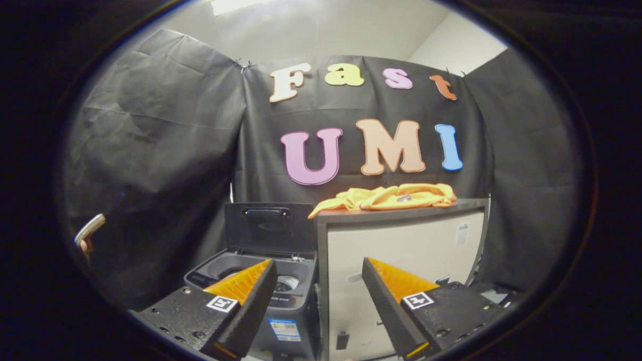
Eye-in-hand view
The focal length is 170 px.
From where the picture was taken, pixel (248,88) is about 34.3 in away.
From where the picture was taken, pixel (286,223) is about 22.3 in away.
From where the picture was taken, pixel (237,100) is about 31.8 in away.
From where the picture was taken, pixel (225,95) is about 28.5 in away.
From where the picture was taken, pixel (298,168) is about 33.2 in away.
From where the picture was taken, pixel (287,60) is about 35.0 in away.
